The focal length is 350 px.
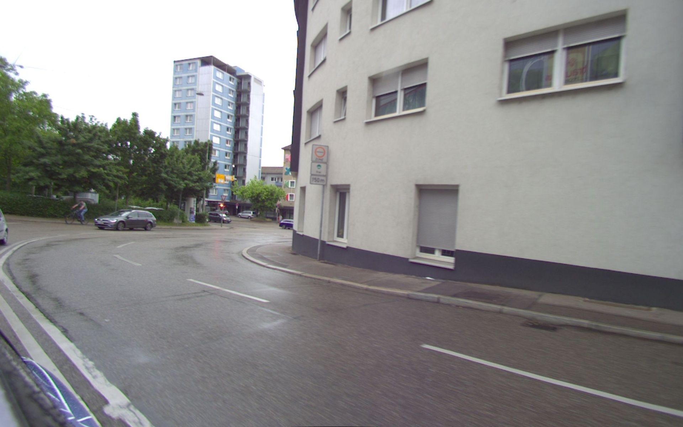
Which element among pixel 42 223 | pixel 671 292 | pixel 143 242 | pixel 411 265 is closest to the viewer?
pixel 671 292

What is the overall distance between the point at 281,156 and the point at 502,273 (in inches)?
2827

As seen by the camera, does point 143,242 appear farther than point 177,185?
No

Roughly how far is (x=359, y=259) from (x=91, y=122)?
31.7 meters

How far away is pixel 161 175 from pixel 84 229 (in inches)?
596

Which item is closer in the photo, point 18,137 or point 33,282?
point 33,282

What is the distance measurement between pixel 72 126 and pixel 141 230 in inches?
461

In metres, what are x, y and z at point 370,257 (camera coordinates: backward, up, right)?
(-10.58, -1.30, 1.04)

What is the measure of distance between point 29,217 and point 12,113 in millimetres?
8973

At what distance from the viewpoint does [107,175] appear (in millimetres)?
30437

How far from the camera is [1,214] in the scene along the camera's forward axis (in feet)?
44.4

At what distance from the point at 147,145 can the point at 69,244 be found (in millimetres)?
22792

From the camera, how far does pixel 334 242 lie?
12.6 meters

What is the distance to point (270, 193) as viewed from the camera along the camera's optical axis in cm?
6933

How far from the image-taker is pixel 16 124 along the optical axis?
2724cm

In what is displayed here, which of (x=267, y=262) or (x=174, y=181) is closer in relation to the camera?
(x=267, y=262)

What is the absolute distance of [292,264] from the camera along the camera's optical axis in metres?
11.8

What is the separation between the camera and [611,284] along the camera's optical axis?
6.63 metres

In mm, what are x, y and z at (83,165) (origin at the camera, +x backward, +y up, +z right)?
(-29482, 3770, -20961)

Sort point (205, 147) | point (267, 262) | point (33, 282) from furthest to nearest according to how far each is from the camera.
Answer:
1. point (205, 147)
2. point (267, 262)
3. point (33, 282)

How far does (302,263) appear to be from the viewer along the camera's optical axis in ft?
38.2

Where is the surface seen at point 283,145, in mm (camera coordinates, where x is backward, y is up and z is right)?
(-77266, 14051, -11436)

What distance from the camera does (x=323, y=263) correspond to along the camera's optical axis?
1183 centimetres
